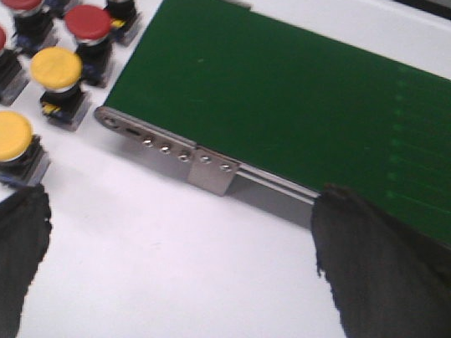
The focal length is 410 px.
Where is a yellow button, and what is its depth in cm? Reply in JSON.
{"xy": [55, 66], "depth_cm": 31.0}
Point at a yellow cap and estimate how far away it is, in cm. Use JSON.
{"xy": [2, 136], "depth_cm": 27.8}
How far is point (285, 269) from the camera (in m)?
0.328
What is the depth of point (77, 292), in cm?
30.4
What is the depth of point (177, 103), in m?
0.312
